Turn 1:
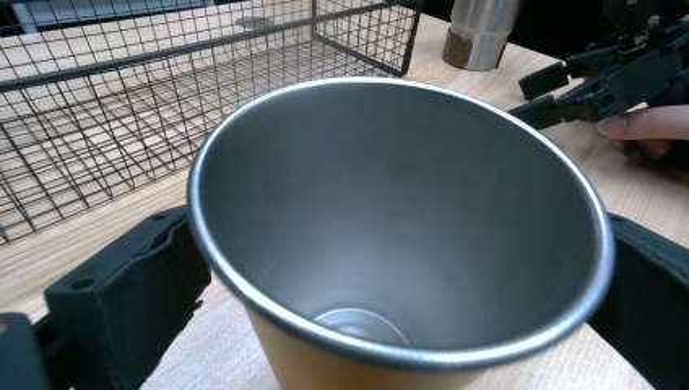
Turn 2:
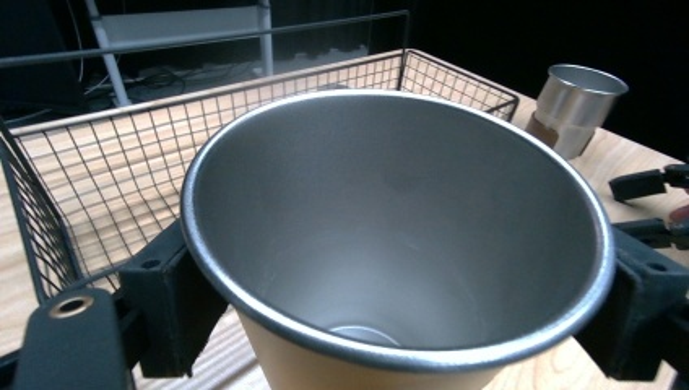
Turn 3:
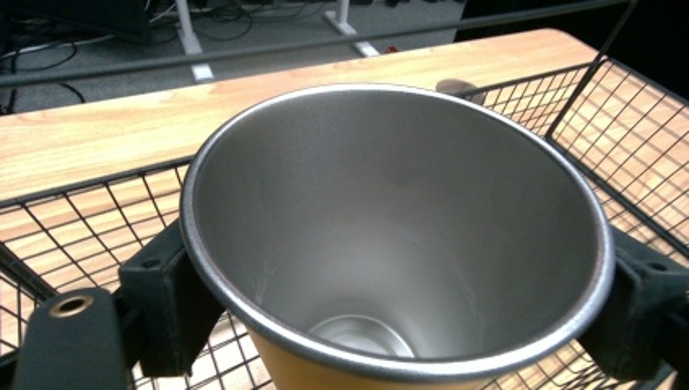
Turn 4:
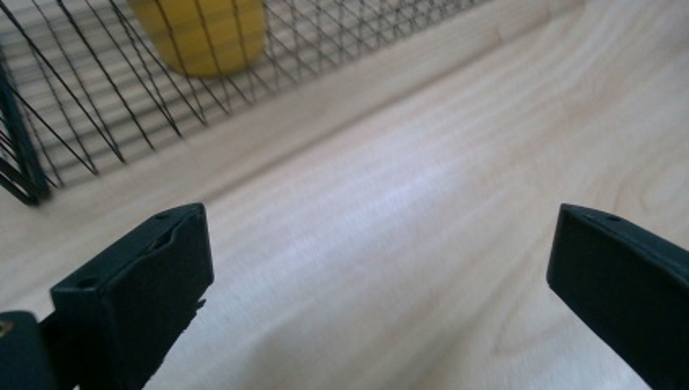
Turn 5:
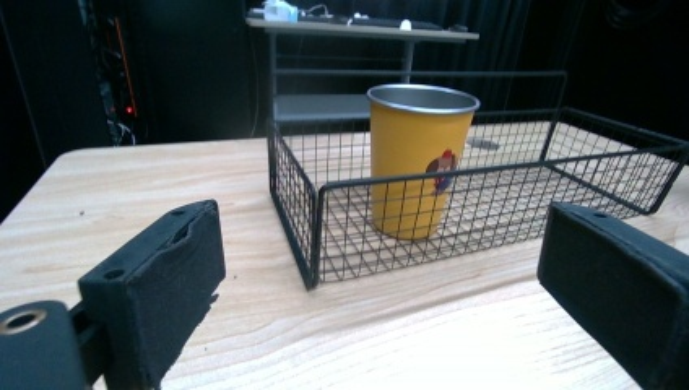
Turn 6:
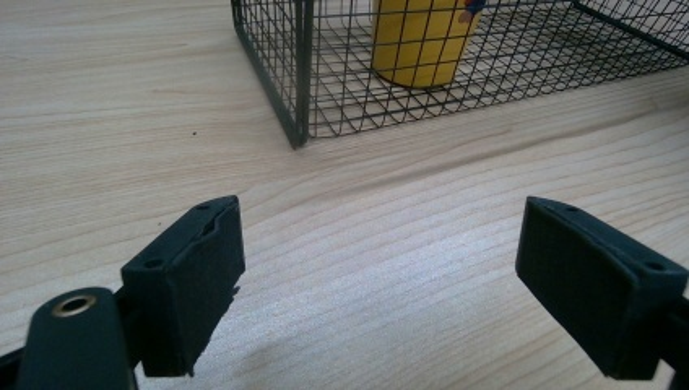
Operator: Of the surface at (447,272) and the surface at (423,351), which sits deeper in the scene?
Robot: The surface at (447,272)
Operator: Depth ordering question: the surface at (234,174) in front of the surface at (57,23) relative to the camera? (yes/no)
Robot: Yes
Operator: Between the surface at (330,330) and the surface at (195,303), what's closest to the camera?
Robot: The surface at (195,303)
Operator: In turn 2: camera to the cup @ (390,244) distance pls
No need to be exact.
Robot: Approx. 121 mm
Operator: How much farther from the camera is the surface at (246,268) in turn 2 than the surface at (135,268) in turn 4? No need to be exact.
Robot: 24 mm
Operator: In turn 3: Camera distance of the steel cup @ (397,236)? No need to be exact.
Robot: Approx. 122 mm
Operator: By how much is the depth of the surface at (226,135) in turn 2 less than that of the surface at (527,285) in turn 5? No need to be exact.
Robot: 185 mm
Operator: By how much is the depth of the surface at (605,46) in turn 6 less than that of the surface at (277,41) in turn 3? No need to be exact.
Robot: 1312 mm
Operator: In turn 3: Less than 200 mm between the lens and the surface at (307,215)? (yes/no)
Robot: Yes
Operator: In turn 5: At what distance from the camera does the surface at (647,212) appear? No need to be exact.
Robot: Approx. 365 mm
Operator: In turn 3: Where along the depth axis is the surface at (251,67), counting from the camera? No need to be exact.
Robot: Approx. 1457 mm
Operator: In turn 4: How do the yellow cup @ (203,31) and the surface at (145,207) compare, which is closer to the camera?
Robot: The surface at (145,207)
